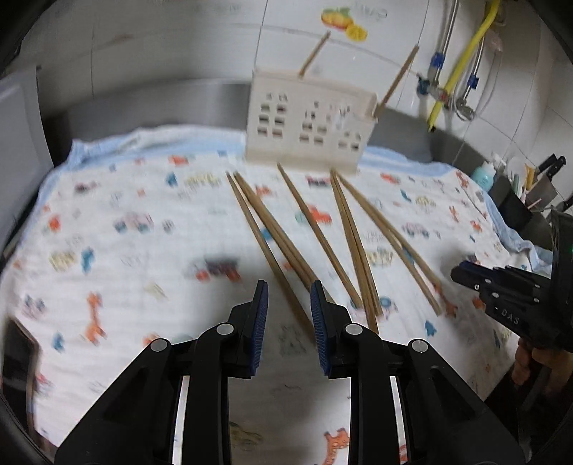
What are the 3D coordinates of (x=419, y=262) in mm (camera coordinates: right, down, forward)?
(166, 39, 245)

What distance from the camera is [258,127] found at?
0.949ft

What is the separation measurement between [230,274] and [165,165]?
0.711ft

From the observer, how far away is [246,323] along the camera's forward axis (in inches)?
3.13

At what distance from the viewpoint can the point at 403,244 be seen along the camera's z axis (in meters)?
0.261

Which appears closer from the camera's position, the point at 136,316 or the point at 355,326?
the point at 355,326

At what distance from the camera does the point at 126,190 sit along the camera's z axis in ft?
0.785

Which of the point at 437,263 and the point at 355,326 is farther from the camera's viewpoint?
the point at 437,263

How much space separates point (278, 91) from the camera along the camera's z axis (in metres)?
0.247

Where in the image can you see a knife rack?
(530, 193)

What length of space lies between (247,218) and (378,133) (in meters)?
0.378

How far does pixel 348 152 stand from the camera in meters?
0.328

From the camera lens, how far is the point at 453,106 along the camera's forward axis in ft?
1.279

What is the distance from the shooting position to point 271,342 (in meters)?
0.158

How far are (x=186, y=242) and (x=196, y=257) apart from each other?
0.88 inches

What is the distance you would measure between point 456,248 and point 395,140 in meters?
0.306

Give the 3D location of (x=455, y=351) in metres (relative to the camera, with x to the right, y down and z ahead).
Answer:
(0.184, 0.133, 0.164)

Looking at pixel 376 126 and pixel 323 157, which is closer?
pixel 323 157
